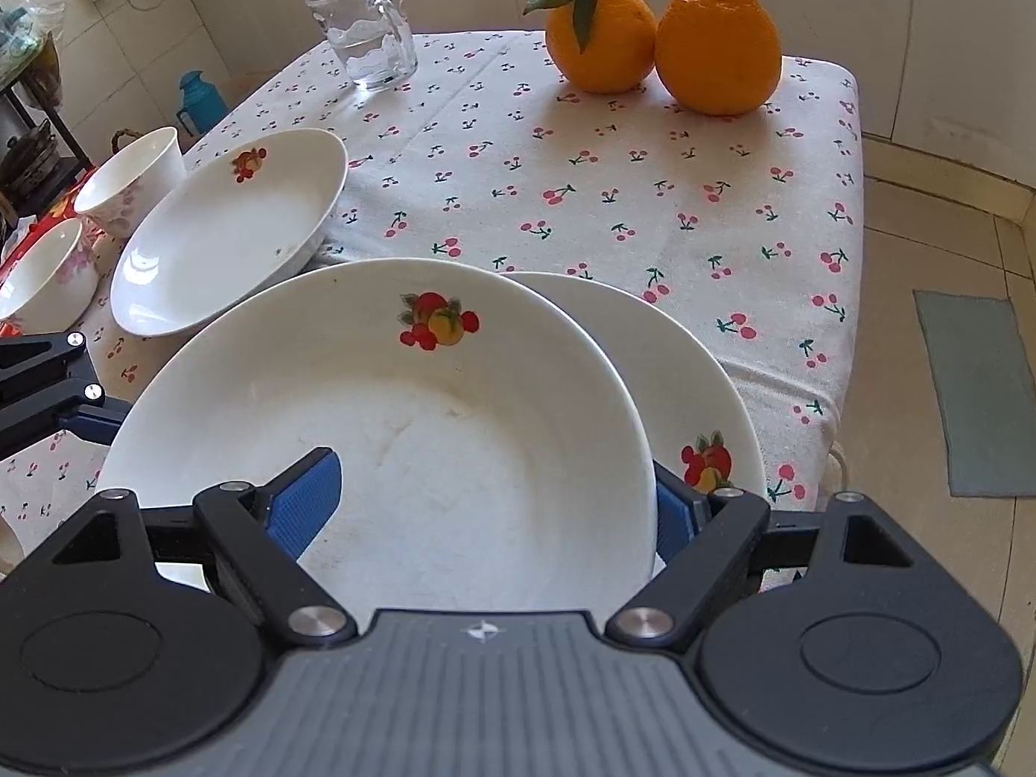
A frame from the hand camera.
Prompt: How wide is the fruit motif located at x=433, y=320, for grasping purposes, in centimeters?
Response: 1.6 centimetres

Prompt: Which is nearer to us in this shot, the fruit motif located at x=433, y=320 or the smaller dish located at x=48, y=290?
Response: the fruit motif

